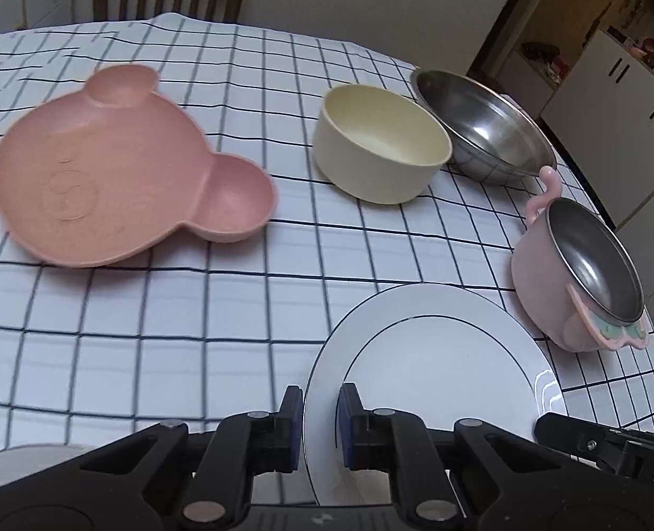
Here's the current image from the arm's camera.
front-most of the surface at (427, 83), the surface at (441, 130): The surface at (441, 130)
the surface at (16, 157) distance from lens: 0.23 m
distance camera to the surface at (193, 303): 0.23 m
camera-to-surface at (637, 378) distance: 0.31 m
distance camera to the surface at (48, 304): 0.20 m
the surface at (452, 234) z distance from camera: 0.33 m
dist the surface at (427, 83) to the surface at (48, 304): 0.43 m
